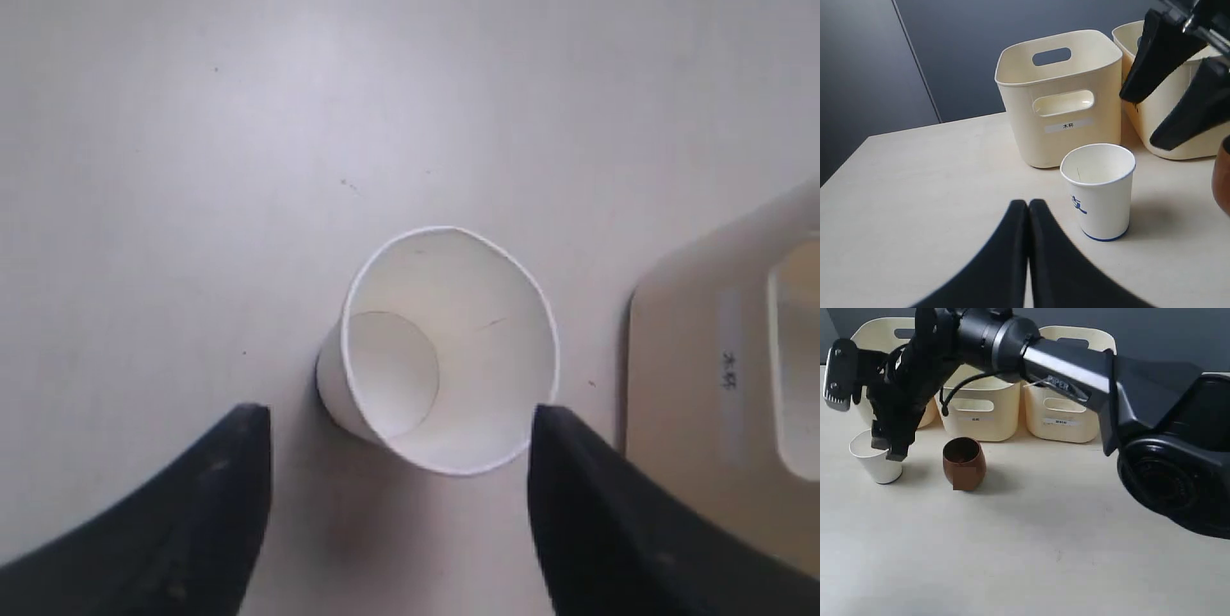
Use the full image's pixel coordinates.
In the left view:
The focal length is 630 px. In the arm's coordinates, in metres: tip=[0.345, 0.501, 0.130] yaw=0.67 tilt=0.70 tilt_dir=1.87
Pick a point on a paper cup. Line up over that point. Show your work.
Paper cup: at (443, 345)
Where the gripper would land: (293, 459)
Offset right in the picture ≈ 0.057 m
Offset up in the picture ≈ 0.046 m
Picture right, in the arm's axes = (cos(yaw), sin(yaw)) = (cos(0.67), sin(0.67)) = (0.784, 0.621)
Picture up, in the arm's axes = (-sin(yaw), cos(yaw)) = (-0.621, 0.784)
Move = offset right · picture right + offset up · picture up = 0.057 · (0.784, 0.621) + 0.046 · (-0.621, 0.784) = (0.016, 0.071) m
New position = tip + move = (0.345, 0.501) + (0.016, 0.071) = (0.361, 0.572) m
Length of the move = √(0.016² + 0.071²) = 0.073 m
Lined up to begin with (within 0.02 m)? 0.073 ≥ 0.02, so no
